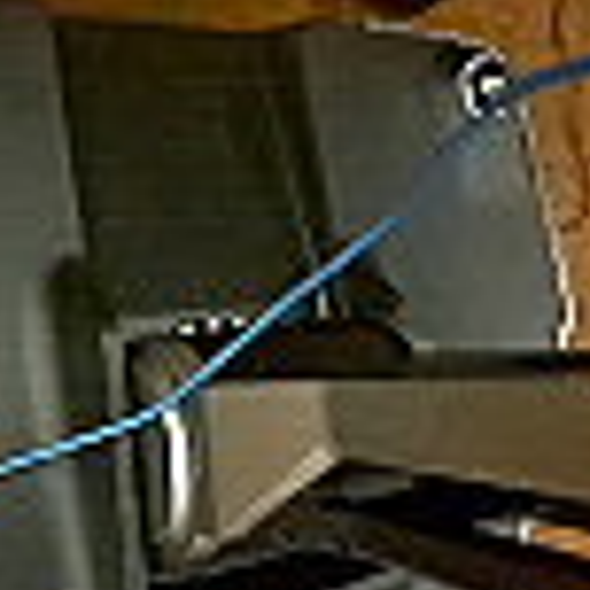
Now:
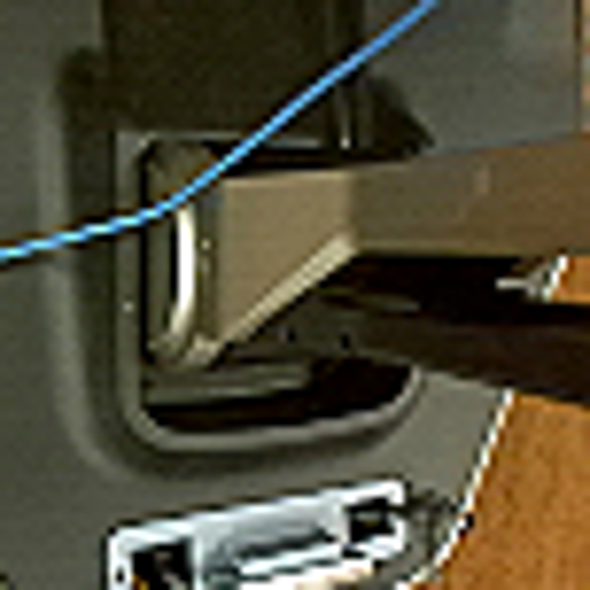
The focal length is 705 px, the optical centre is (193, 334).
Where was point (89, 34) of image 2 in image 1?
[70, 243]
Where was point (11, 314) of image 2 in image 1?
[13, 520]
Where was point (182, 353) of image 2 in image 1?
[183, 549]
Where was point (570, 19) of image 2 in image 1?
[520, 161]
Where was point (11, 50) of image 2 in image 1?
out of view
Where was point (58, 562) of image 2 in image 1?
out of view
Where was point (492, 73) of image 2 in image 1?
[455, 221]
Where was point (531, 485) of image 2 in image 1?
out of view
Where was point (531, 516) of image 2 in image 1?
out of view
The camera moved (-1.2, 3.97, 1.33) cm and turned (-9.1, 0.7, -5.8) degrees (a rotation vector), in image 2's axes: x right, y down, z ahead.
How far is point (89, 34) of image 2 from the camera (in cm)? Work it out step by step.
In image 1: (70, 243)
Lens distortion: small
With the camera's turn undone = (70, 243) rotated by (9.1, -0.7, 5.8) degrees = (73, 113)
Parallax in y = 113 - 34 = 79 px
Pixels from centre = 113 - 334 = -221 px
Depth = (focal length * move down - pixels from centre * move ahead) / parallax = (705 * 3.97 - (-221) * 1.33) / 79 = (2798.85 - (-293.93)) / 79 = 3092.78 / 79 = 39.1 cm
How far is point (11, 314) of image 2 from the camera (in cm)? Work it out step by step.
In image 1: (13, 520)
Lens distortion: small
With the camera's turn undone = (13, 520) rotated by (9.1, -0.7, 5.8) degrees = (-3, 386)
Parallax in y = 386 - 314 = 72 px
Pixels from centre = 386 - 334 = 52 px
Depth = (focal length * move down - pixels from centre * move ahead) / parallax = (705 * 3.97 - 52 * 1.33) / 72 = (2798.85 - 69.16) / 72 = 2729.69 / 72 = 37.9 cm
